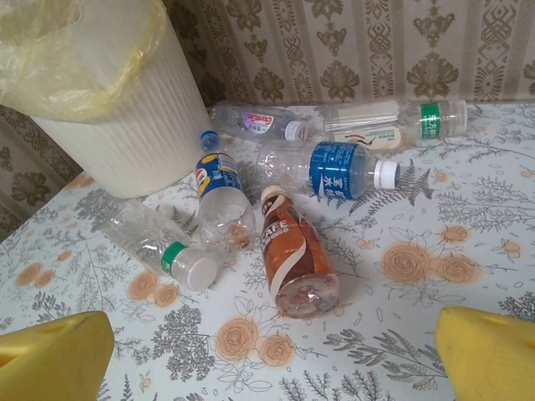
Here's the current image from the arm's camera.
Depth estimate for the brown bottle located at [303, 284], please. (Unit: centimetres)

25.8 cm

What side-to-side motion aligns the claw with the blue-labelled bottle located at [329, 169]? (Unit: centimetres)

6.4 cm to the right

How far must you still advance to be level with the blue-labelled bottle located at [329, 169]? (Unit: centimetres)

25.6 cm

gripper to the brown bottle located at [303, 284]: go left or go right?

right

